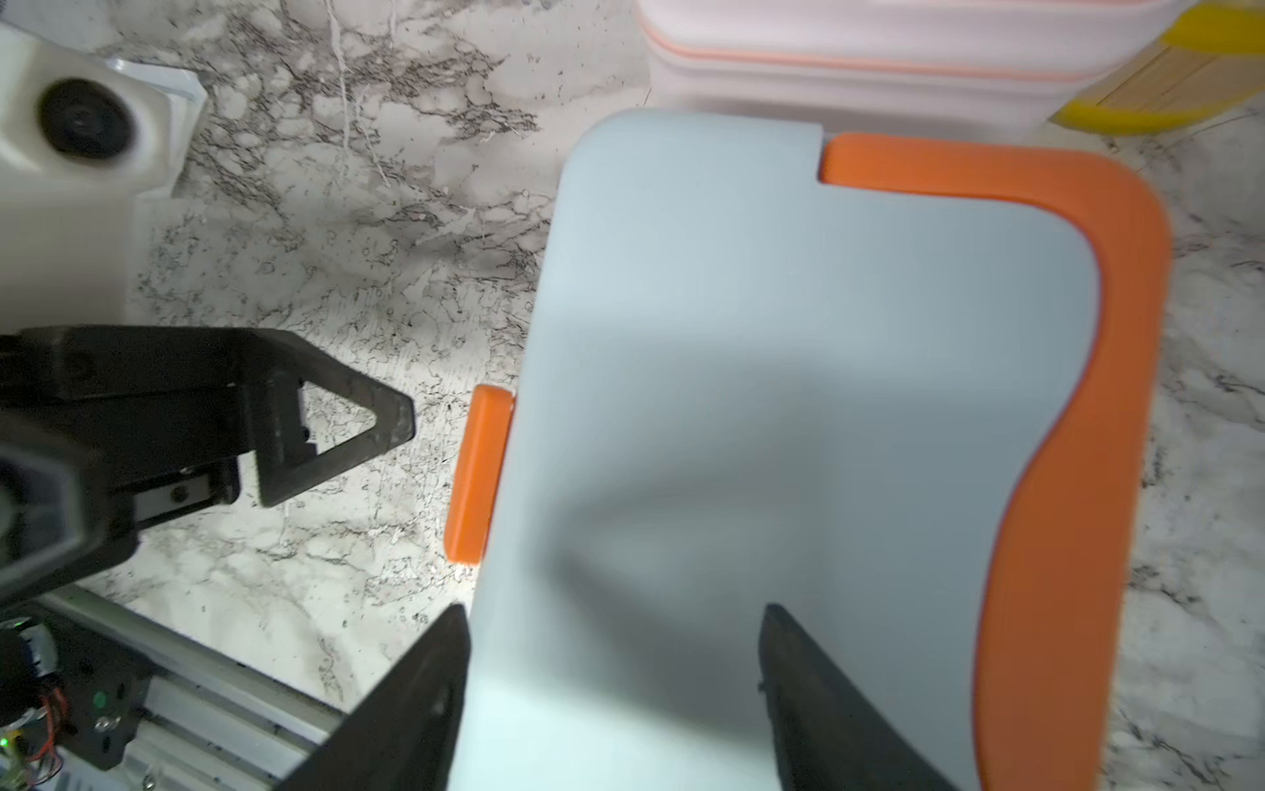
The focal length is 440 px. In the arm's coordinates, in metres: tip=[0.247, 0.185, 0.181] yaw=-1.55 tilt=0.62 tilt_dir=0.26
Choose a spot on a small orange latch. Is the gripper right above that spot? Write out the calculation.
Small orange latch: pixel (476, 479)
Spot straight below the gripper: (632, 604)
Offset right in the picture ~ -0.044 m
Offset up in the picture ~ 0.029 m
Picture right, in the arm's axes = (cos(yaw), sin(yaw)) = (cos(-1.55), sin(-1.55)) = (0.021, -1.000)
Picture up, in the arm's axes = (-sin(yaw), cos(yaw)) = (1.000, 0.021)
Move = offset right * picture right + offset up * picture up = -0.044 * (0.021, -1.000) + 0.029 * (1.000, 0.021) = (0.028, 0.045) m
New position = tip + move = (0.247, 0.185) + (0.028, 0.045) = (0.275, 0.230) m
Length of the move = sqrt(0.028**2 + 0.045**2) = 0.053 m
Lined up (within 0.02 m)? 0.053 >= 0.02, so no
